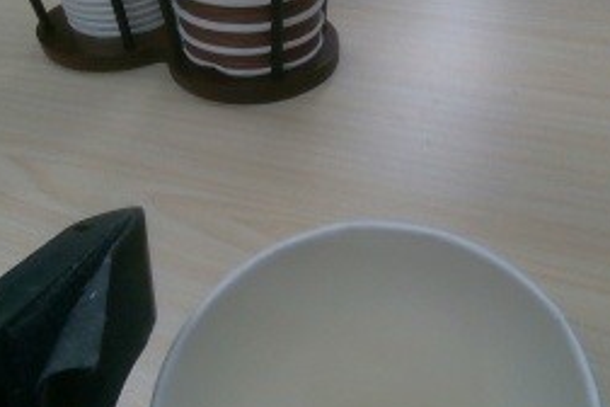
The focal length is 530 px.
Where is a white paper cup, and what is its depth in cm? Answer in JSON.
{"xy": [376, 352], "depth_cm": 13.9}
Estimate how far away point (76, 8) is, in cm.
32.6
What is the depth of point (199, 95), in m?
0.306
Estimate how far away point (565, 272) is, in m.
0.213
